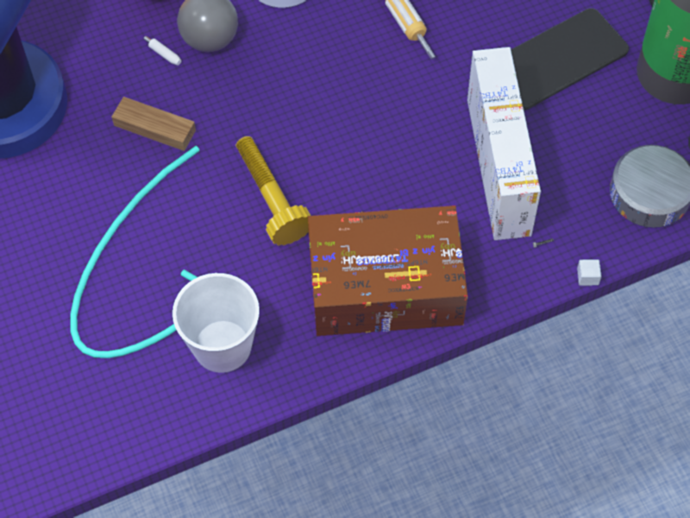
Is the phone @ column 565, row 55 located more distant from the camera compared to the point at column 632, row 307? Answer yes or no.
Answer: No
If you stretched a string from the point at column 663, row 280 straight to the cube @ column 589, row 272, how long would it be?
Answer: It comes to 1.08 meters.
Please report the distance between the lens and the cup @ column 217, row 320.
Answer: Close to 1.50 meters.
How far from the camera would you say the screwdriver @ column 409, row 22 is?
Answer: Looks like 1.65 meters.
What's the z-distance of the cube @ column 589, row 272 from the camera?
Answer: Roughly 1.50 meters from the viewpoint.
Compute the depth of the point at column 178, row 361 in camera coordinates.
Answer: Approximately 1.48 meters.
